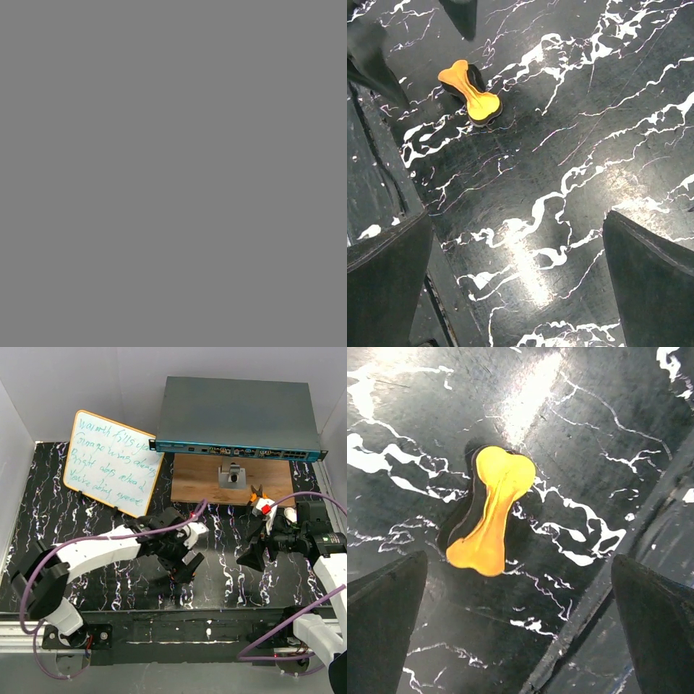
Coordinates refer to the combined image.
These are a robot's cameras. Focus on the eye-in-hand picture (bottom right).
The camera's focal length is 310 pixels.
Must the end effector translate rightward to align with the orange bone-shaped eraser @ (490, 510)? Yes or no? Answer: no
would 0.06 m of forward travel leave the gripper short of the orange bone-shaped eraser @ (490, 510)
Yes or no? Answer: no
